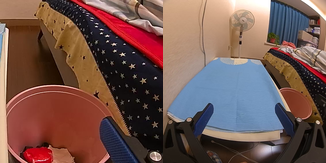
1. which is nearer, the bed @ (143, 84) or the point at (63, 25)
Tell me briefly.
Closer: the bed @ (143, 84)
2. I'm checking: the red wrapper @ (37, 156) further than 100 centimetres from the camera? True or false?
False.
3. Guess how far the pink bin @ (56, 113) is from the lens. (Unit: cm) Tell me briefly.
That's 48.0 centimetres.
